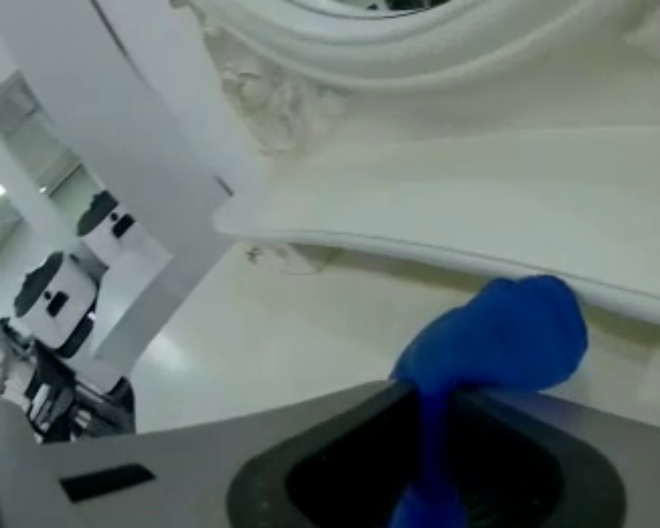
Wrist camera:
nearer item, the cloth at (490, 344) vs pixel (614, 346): the cloth at (490, 344)
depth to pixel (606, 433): 0.05 metres
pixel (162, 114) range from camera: 0.80 metres
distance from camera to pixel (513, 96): 0.16 metres
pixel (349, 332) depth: 0.28 metres
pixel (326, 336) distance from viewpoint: 0.30 metres
